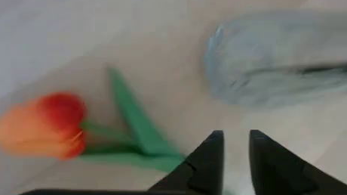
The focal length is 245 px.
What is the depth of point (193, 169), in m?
0.068
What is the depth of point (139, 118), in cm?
17.8
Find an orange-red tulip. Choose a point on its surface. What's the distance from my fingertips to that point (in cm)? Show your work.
Where the fingertips would meet: at (228, 139), depth ≈ 11.0 cm
Orange-red tulip: at (38, 125), depth ≈ 14.9 cm
Ahead = object depth − fingertip depth = 14.9 − 11.0 = 3.9 cm
Right of the fingertips ≈ -11.4 cm
Down from the fingertips ≈ -0.1 cm
Straight-line distance = √(ahead² + right² + down²) = √(3.9² + (-11.4)² + (-0.1)²) = 12.0 cm
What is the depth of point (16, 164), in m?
0.146
